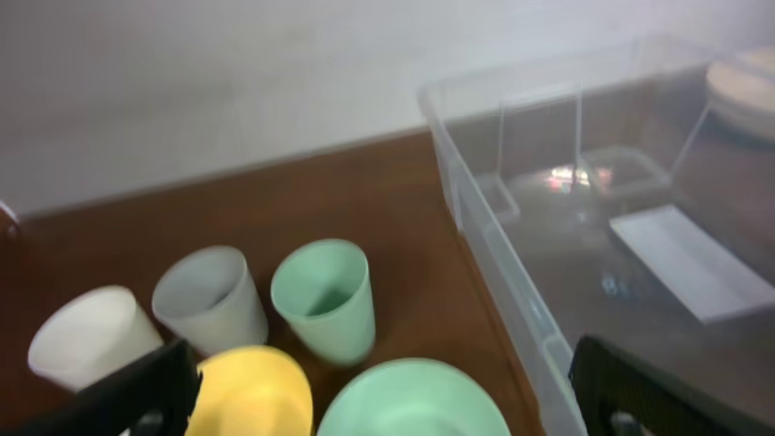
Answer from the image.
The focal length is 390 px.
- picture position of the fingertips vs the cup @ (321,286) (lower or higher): lower
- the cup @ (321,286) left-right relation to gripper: left
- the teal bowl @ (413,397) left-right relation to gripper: right
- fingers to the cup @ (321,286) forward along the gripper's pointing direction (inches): 8.5
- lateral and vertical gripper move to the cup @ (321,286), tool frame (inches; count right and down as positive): -2.3, 5.3
